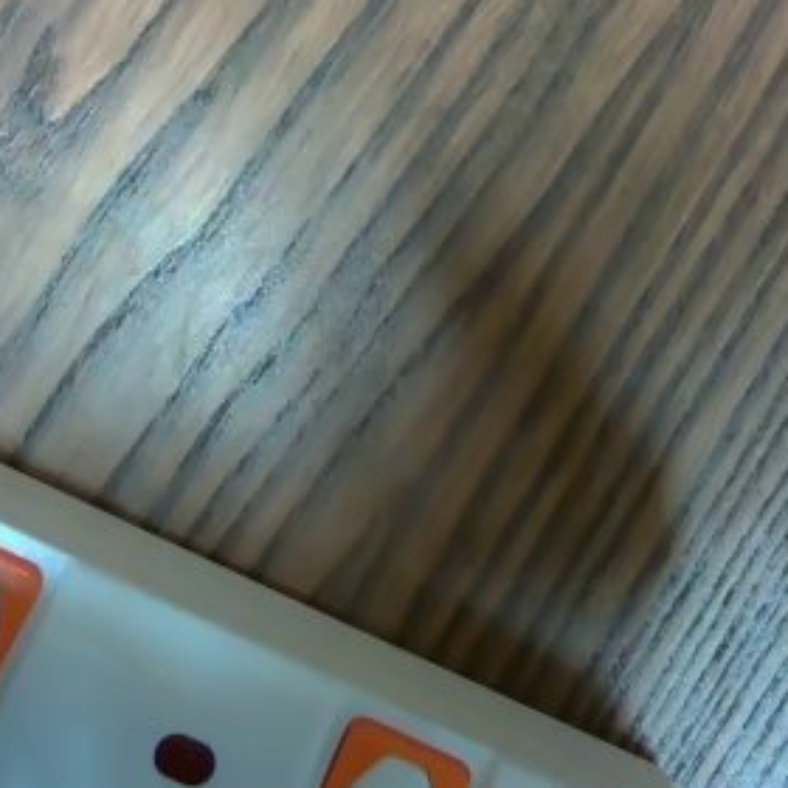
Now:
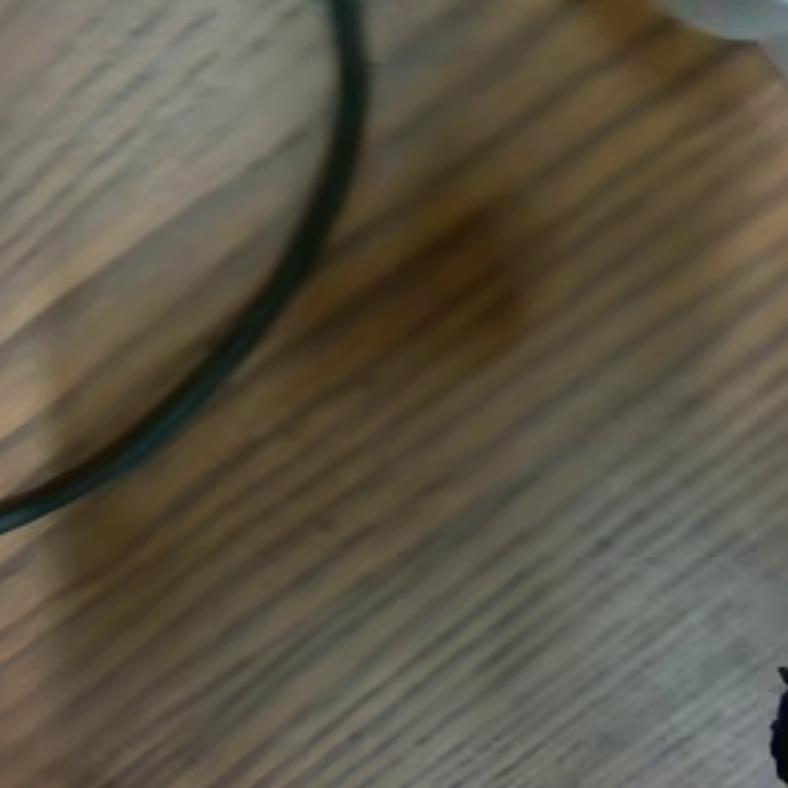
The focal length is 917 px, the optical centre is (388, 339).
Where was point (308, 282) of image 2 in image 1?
out of view
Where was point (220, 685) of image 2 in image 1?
out of view
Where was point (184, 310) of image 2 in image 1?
out of view
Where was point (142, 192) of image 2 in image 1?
out of view
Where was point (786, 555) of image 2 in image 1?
out of view
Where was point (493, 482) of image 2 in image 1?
out of view
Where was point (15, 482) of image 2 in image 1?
out of view
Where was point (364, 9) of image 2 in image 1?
out of view
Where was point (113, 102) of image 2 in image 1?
out of view
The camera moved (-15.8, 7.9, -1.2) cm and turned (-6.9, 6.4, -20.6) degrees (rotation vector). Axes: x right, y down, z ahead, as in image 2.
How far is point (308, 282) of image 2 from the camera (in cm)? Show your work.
Match in image 1: out of view, so can't triangulate
Depth: about 14.5 cm
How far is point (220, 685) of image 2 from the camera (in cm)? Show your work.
Match in image 1: out of view, so can't triangulate
Depth: about 15.9 cm
